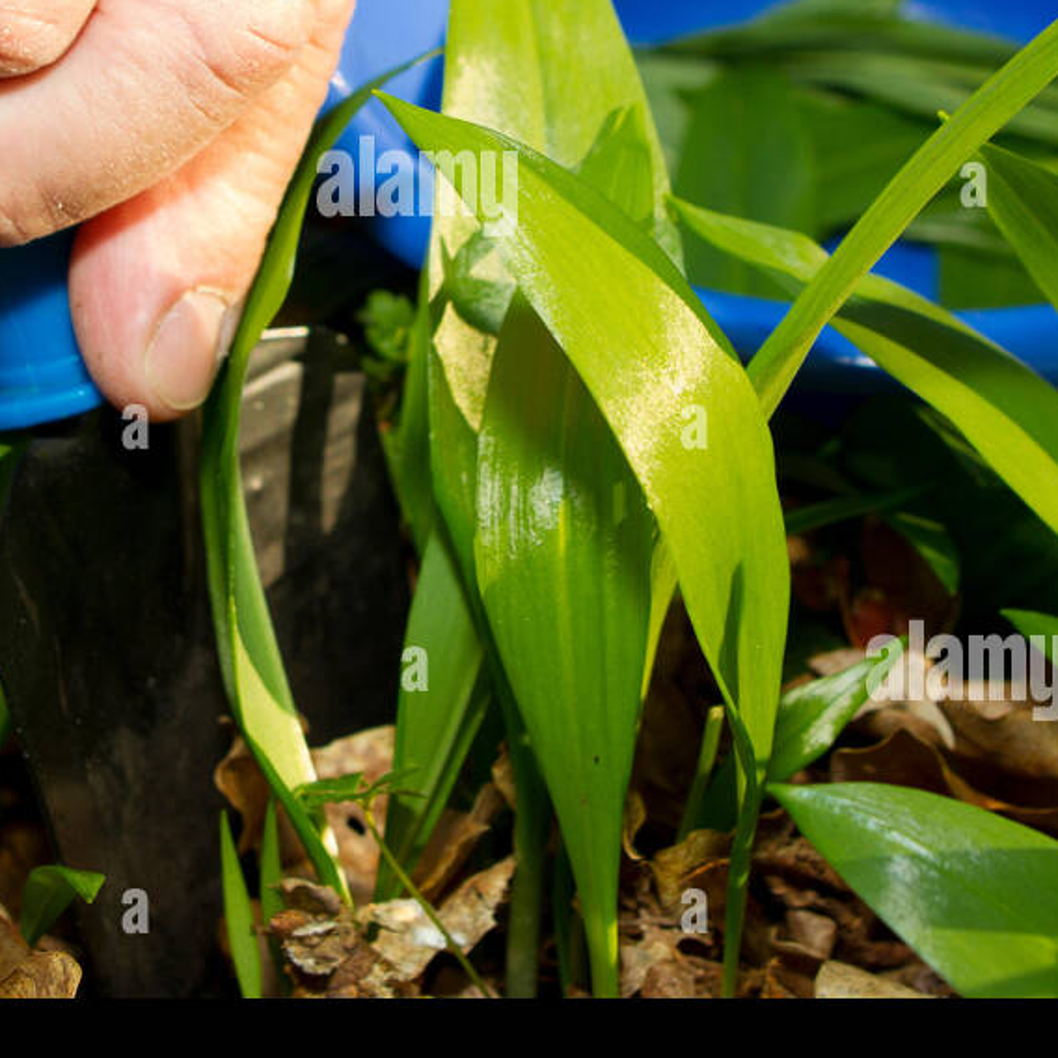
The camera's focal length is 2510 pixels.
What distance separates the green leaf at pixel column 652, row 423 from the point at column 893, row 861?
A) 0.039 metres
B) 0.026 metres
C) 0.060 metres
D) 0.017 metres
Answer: C
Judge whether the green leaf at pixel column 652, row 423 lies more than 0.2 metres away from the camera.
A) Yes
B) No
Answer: A
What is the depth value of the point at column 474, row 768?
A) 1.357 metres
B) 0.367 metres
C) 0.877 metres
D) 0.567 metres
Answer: B
